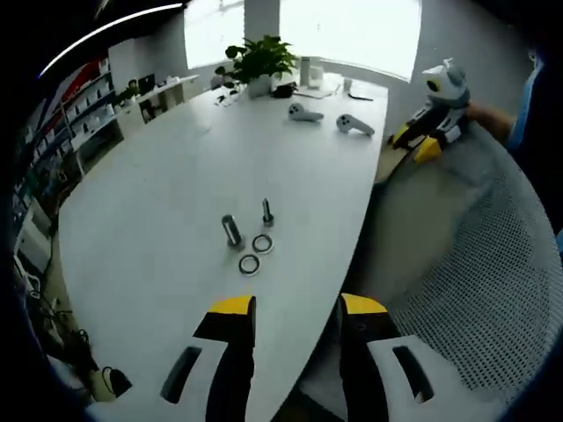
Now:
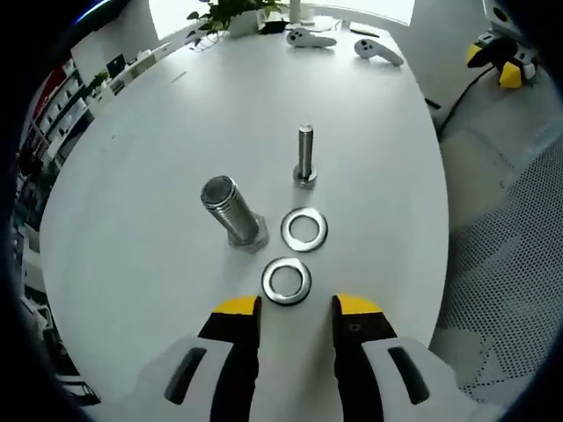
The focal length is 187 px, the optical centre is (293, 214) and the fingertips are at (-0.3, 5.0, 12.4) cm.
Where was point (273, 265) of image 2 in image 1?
[245, 258]
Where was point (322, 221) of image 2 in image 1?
[273, 242]
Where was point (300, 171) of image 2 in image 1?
[265, 217]
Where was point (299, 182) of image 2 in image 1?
[264, 222]
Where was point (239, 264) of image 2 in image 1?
[230, 255]
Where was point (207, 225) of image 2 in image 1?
[209, 233]
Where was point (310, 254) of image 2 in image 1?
[264, 255]
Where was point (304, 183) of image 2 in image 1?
[267, 223]
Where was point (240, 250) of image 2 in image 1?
[231, 248]
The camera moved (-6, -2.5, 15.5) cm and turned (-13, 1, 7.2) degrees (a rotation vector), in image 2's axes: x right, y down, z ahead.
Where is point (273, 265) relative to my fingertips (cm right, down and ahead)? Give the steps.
In image 1: (245, 258)
Lens distortion: small
Corrected for the turn = (245, 258) rotated by (13, -1, -7.2) degrees = (246, 221)
Parallax in y = 221 − 265 = -44 px
Pixels from centre = 221 − 214 = 7 px
Depth = (focal length × move down − pixels from centre × move ahead) ÷ parallax = (187 × (-2.5) − 7 × 15.5) ÷ (-44) = (-467.5 − 108.5) ÷ (-44) = -576 ÷ (-44) = 13.1 cm
Right of the camera = (x − centre x) × depth ÷ focal length = (273 − 293) × 13.1 ÷ 187 = -1.4 cm
Down from the camera = (y − centre y) × depth ÷ focal length = (265 − 214) × 13.1 ÷ 187 = 3.6 cm
From the fingertips = (right, down, depth) − fingertips = (-1.4, 3.6, 13.1) − (-0.3, 5.0, 12.4) = (-1.1, -1.4, 0.7) cm
Between the fingers? maybe
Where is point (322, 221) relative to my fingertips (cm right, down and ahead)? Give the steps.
In image 1: (273, 242)
Lens distortion: small
Corrected for the turn = (273, 242) rotated by (13, -1, -7.2) degrees = (271, 202)
Parallax in x = 271 − 322 = -51 px
Pixels from centre = 271 − 293 = -22 px
Depth = (focal length × move right − pixels from centre × move ahead) ÷ parallax = (187 × (-6) − (-22) × 15.5) ÷ (-51) = (-1122 − (-341)) ÷ (-51) = -781 ÷ (-51) = 15.3 cm
Right of the camera = (x − centre x) × depth ÷ focal length = (322 − 293) × 15.3 ÷ 187 = 2.4 cm
Down from the camera = (y − centre y) × depth ÷ focal length = (221 − 214) × 15.3 ÷ 187 = 0.6 cm
From the fingertips = (right, down, depth) − fingertips = (2.4, 0.6, 15.3) − (-0.3, 5.0, 12.4) = (2.7, -4.4, 2.9) cm
Between the fingers? no
